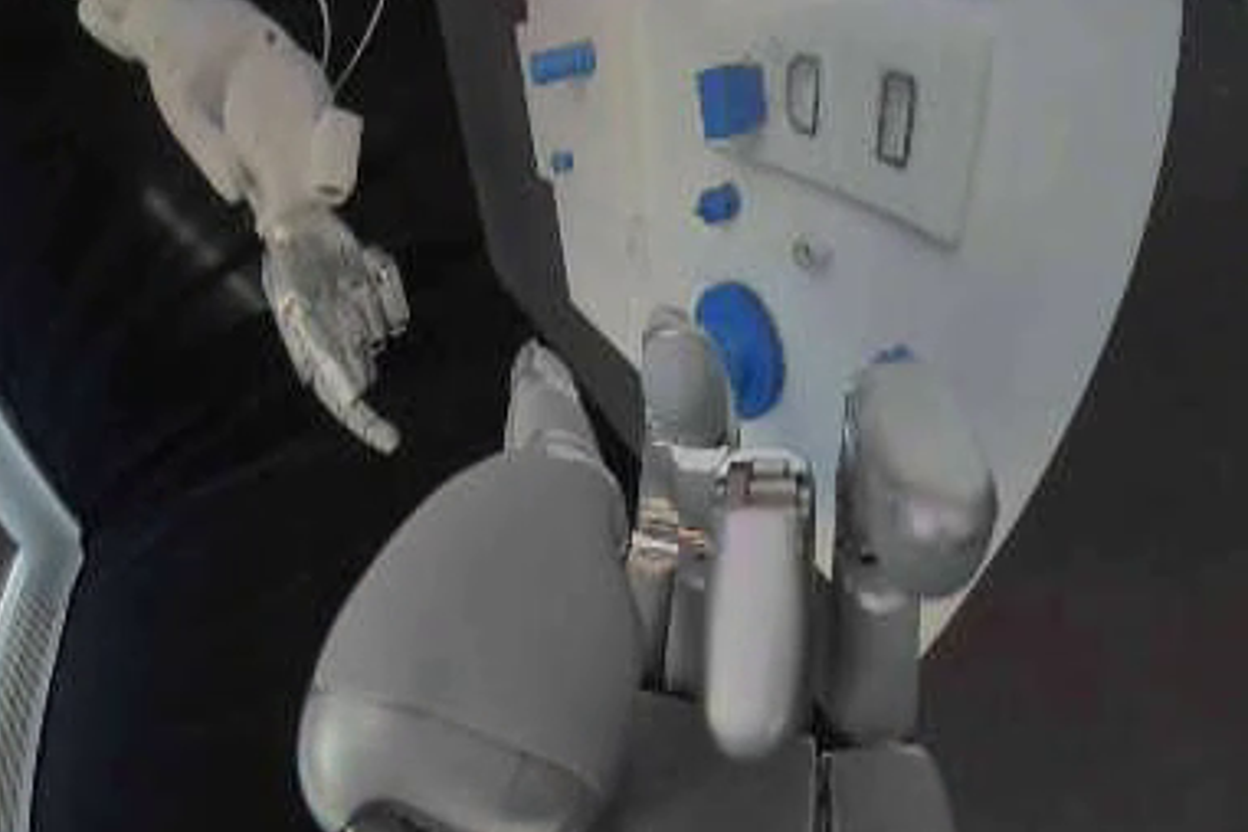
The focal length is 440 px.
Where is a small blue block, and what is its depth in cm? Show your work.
Pixel: (735, 103)
Opposite edges: (728, 68), (737, 136)
Size in pixels = √((737 - 728)² + (136 - 68)²) = 69 px
True size ≈ 2.1 cm
Distance from the camera = focal length · true size / size in pixels = 440 · 2.1 / 69 = 13.4 cm
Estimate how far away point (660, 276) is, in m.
0.264
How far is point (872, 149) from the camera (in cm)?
11.4
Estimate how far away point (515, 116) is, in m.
0.385
